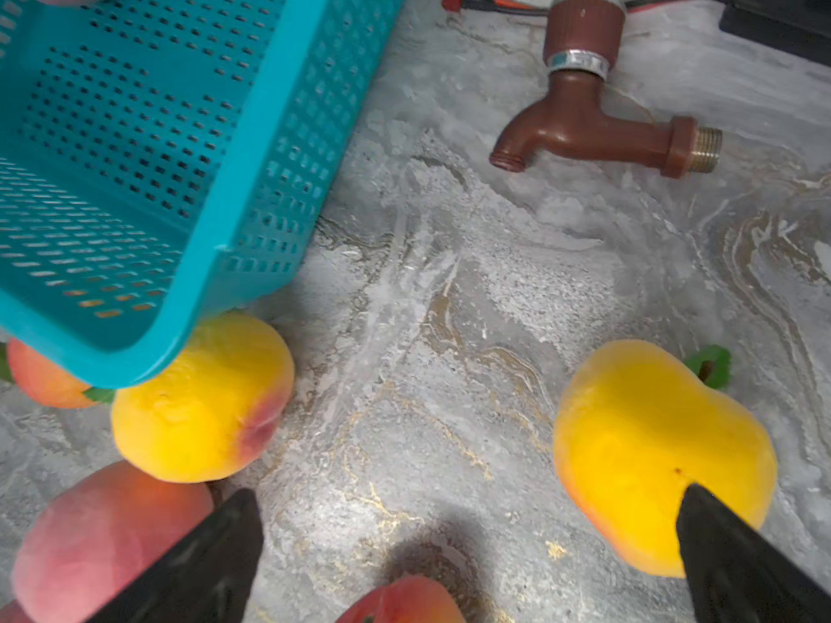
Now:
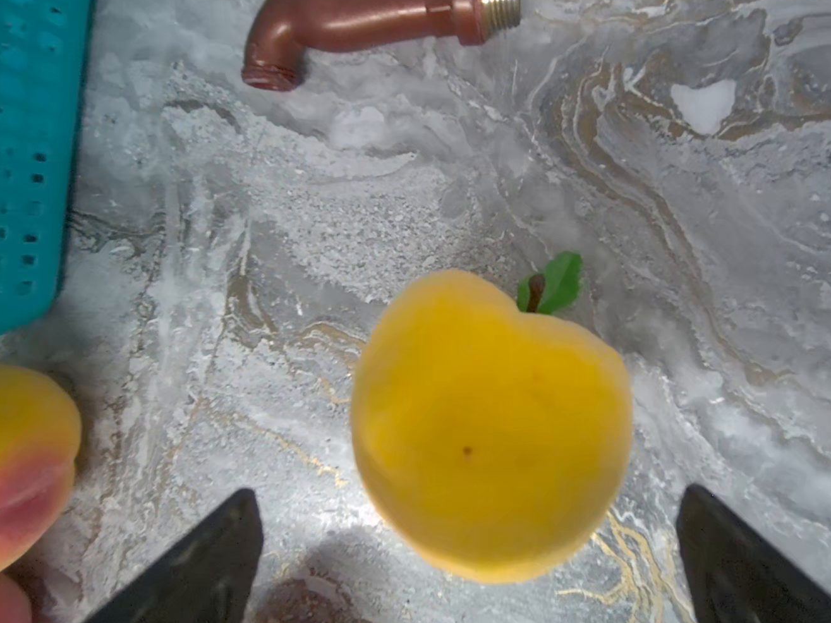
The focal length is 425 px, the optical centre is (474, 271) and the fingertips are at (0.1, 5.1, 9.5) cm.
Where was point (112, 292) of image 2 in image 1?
[336, 283]
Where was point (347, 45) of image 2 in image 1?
[577, 155]
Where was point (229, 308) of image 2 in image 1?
[427, 318]
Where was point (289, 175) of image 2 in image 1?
[498, 232]
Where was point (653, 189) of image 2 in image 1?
[788, 314]
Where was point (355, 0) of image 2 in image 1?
[595, 129]
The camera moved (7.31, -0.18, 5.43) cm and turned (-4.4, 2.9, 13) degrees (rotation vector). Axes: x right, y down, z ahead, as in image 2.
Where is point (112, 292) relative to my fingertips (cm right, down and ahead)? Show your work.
Match in image 1: (336, 283)
Lens distortion: small
Without the rotation = (336, 283) rotated by (4.4, -2.9, -13) degrees = (315, 284)
Shift in x = 315 - 112 = 203 px
Pixels from centre = 315 - 474 = -159 px
Depth = (focal length * move right - pixels from centre * move ahead) / shift = (425 * 7.31 - (-159) * 5.43) / 203 = (3106.75 - (-863.37)) / 203 = 3970.12 / 203 = 19.6 cm
Right of the camera = (x - centre x) * depth / focal length = (112 - 474) * 19.6 / 425 = -16.7 cm
Down from the camera = (y - centre y) * depth / focal length = (292 - 271) * 19.6 / 425 = 1.0 cm
From the fingertips = (right, down, depth) - fingertips = (-16.7, 1.0, 19.6) - (0.1, 5.1, 9.5) = (-16.8, -4.1, 10.1) cm
Would the fingertips close on that exact spot? no
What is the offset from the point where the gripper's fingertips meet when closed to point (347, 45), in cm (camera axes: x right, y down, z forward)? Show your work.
Match in image 1: (577, 155)
Lens distortion: small
Without the rotation = (577, 155) rotated by (4.4, -2.9, -13) degrees = (524, 102)
Shift in x = 524 - 347 = 177 px
Pixels from centre = 524 - 474 = 50 px
Depth = (focal length * move right - pixels from centre * move ahead) / shift = (425 * 7.31 - 50 * 5.43) / 177 = (3106.75 - 271.5) / 177 = 2835.25 / 177 = 16.0 cm
Right of the camera ≈ -4.7 cm
Down from the camera ≈ -7.9 cm
From the fingertips = (right, down, depth) - fingertips = (-4.7, -7.9, 16.0) - (0.1, 5.1, 9.5) = (-4.8, -13.0, 6.5) cm
Would the fingertips close on that exact spot? no
